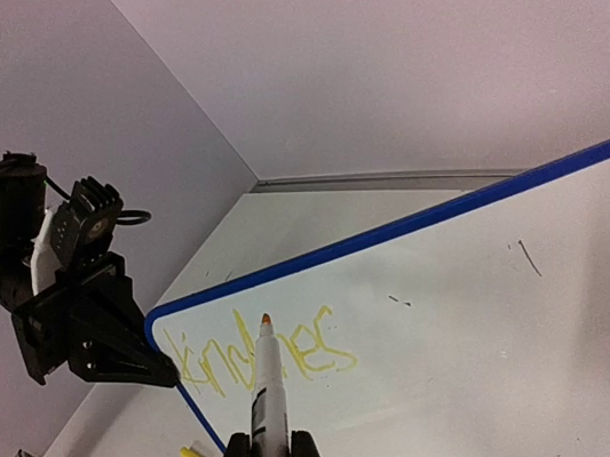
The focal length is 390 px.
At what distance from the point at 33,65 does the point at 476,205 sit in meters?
0.710

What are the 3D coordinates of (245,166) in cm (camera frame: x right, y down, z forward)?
(-12.8, -13.5, 84.0)

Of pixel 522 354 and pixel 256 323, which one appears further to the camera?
pixel 256 323

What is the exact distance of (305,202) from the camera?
0.647 meters

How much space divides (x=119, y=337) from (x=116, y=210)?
0.263 ft

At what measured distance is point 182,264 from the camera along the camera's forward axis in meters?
0.750

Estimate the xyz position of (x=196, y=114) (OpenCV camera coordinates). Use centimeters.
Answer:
(-21.7, -23.2, 75.5)

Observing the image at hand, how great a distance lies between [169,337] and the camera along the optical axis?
0.222 metres

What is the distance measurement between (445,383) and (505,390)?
0.031 m

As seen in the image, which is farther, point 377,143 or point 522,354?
point 377,143

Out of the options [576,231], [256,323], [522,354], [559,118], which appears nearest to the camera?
[576,231]

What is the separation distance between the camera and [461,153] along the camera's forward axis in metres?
0.490

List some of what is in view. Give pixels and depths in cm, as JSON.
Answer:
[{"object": "whiteboard", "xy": [488, 281], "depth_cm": 15.5}, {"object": "marker", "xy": [266, 390], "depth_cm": 10.9}]

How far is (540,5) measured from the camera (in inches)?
11.33

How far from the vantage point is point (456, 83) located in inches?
16.48

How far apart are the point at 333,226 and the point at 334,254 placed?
386mm

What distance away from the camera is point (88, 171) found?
2.018 feet

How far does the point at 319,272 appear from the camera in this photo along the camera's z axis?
178 millimetres
